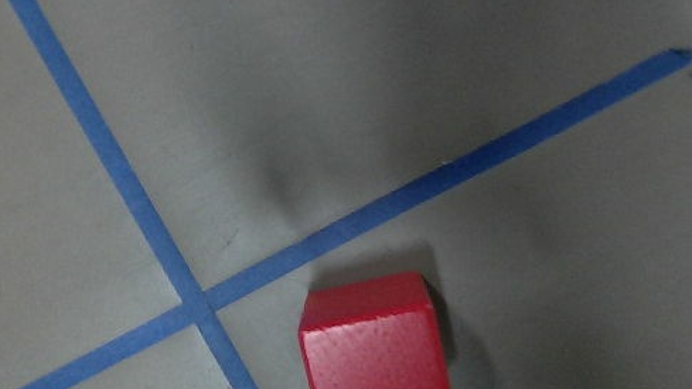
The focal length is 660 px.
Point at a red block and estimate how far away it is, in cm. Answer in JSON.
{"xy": [371, 341], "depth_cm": 22.7}
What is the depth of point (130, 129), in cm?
26.6
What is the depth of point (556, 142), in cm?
26.5
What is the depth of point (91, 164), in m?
0.268
